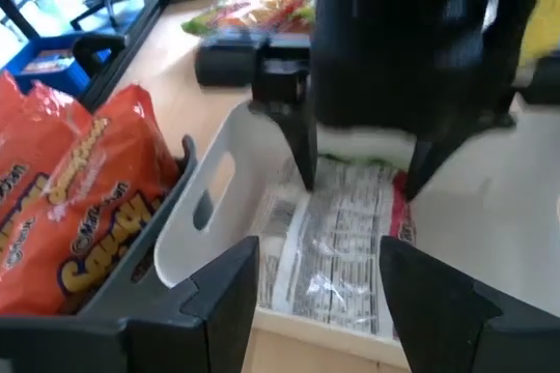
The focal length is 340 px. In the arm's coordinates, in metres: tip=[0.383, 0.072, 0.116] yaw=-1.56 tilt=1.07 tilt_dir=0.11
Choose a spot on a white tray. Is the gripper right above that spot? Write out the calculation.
White tray: pixel (471, 224)
Where the gripper would land: (342, 350)
Offset right in the image ~ 0.095 m
Offset up in the image ~ 0.074 m
Image right, in the arm's axes = (cos(yaw), sin(yaw)) = (cos(-1.56), sin(-1.56)) = (0.011, -1.000)
Image up, in the arm's axes = (-sin(yaw), cos(yaw)) = (1.000, 0.011)
Move = offset right * image right + offset up * image up = 0.095 * (0.011, -1.000) + 0.074 * (1.000, 0.011) = (0.075, -0.094) m
Target = tip + move = (0.383, 0.072) + (0.075, -0.094) = (0.458, -0.022) m
Distance to move = sqrt(0.075**2 + (-0.094)**2) = 0.120 m
Lined up (within 0.02 m)? 0.120 >= 0.02, so no
